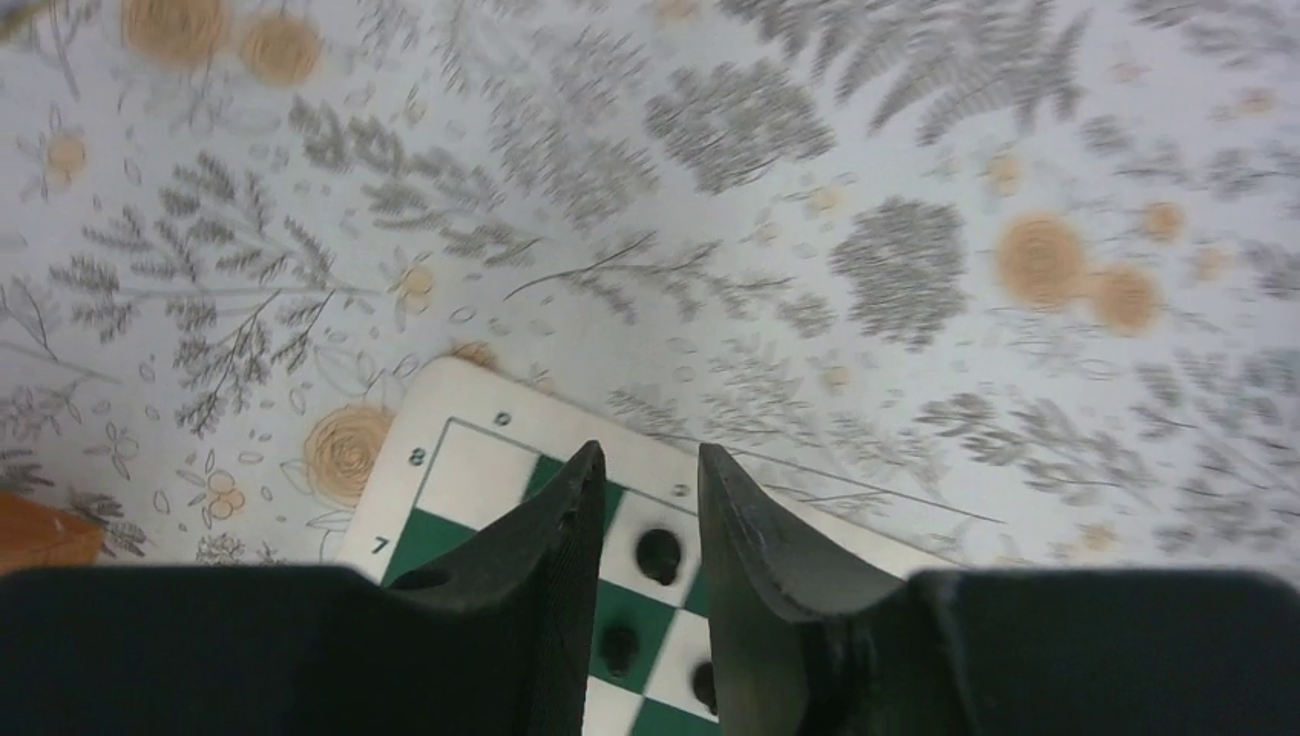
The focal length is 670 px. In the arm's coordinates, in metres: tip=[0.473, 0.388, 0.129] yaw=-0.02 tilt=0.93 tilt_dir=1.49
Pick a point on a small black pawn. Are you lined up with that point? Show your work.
Small black pawn: pixel (656, 545)
Spot straight below the gripper: (635, 437)
Gap right in the image ≈ 0.008 m
Gap up in the image ≈ -0.041 m
Image right, in the arm's axes = (cos(yaw), sin(yaw)) = (cos(-0.02), sin(-0.02)) = (1.000, -0.020)
Image up, in the arm's axes = (-sin(yaw), cos(yaw)) = (0.020, 1.000)
Move = gap right · image right + gap up · image up = 0.008 · (1.000, -0.020) + (-0.041) · (0.020, 1.000) = (0.007, -0.041) m
New position = tip + move = (0.473, 0.388) + (0.007, -0.041) = (0.480, 0.347) m
Length of the move = √(0.007² + (-0.041)²) = 0.042 m
Lined up (within 0.02 m)? 0.042 ≥ 0.02, so no
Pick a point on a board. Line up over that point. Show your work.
Board: pixel (485, 436)
Spot straight below the gripper: (635, 437)
Gap right in the image ≈ -0.058 m
Gap up in the image ≈ 0.002 m
Image right, in the arm's axes = (cos(yaw), sin(yaw)) = (cos(-0.02), sin(-0.02)) = (1.000, -0.020)
Image up, in the arm's axes = (-sin(yaw), cos(yaw)) = (0.020, 1.000)
Move = gap right · image right + gap up · image up = -0.058 · (1.000, -0.020) + 0.002 · (0.020, 1.000) = (-0.058, 0.003) m
New position = tip + move = (0.473, 0.388) + (-0.058, 0.003) = (0.415, 0.391) m
Length of the move = √((-0.058)² + 0.003²) = 0.058 m
Lined up to begin with (within 0.02 m)? 0.058 ≥ 0.02, so no
